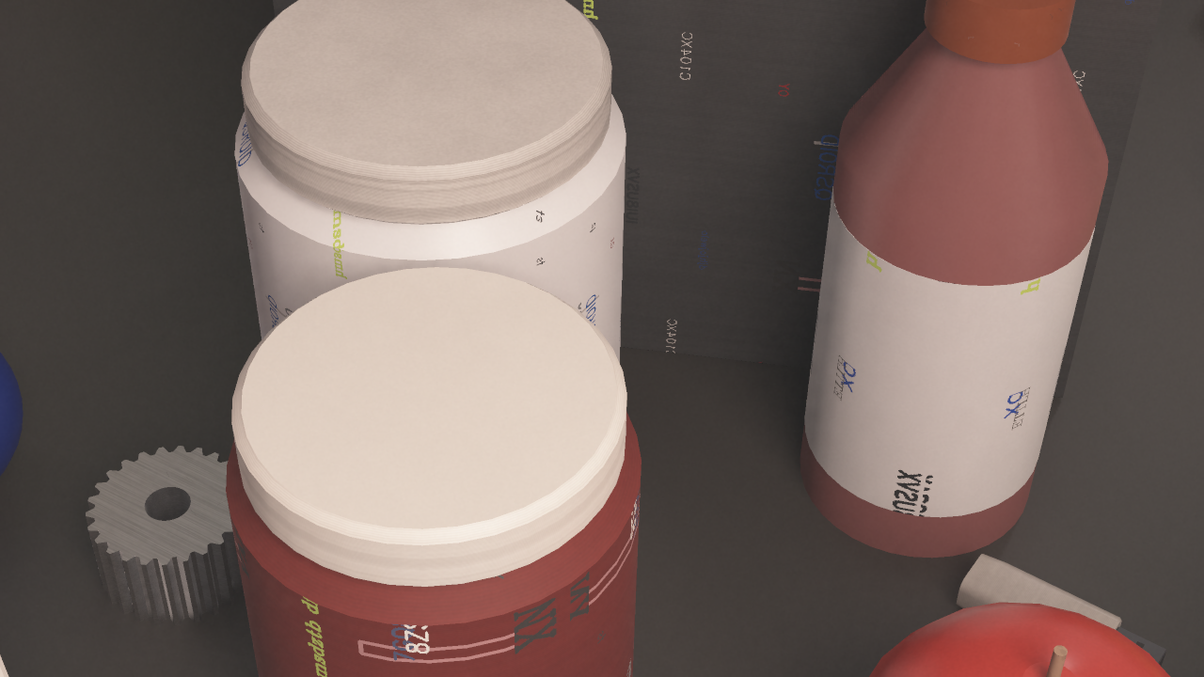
Between the jar at pixel [435, 484] and the bottle at pixel [951, 279], which is nearer the lens?
(a) the jar
(b) the bottle
(a)
Taking 0.8 m as the threshold, is the gear at pixel [166, 536] beyond it from the camera?
(a) Yes
(b) No
(b)
Find the distance between the point at [694, 188] and the camera.
(a) 0.48 m
(b) 0.87 m
(a)
Tell me the distance between the point at [603, 220] and the jar at pixel [435, 484].
(a) 0.14 m
(b) 0.21 m
(c) 0.10 m
(c)
Does the point at [1092, 530] sit beyond the 0.7 m mark from the camera?
(a) No
(b) Yes
(a)
